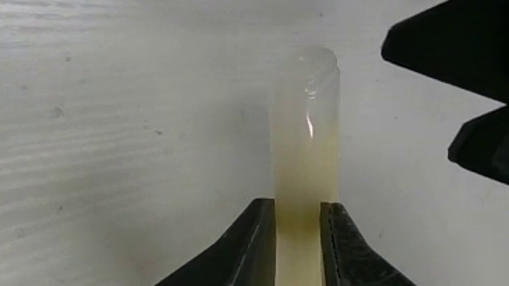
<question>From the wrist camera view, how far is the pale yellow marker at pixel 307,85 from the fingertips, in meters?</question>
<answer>The gap from the gripper tips to the pale yellow marker at pixel 307,85 is around 0.037 m.</answer>
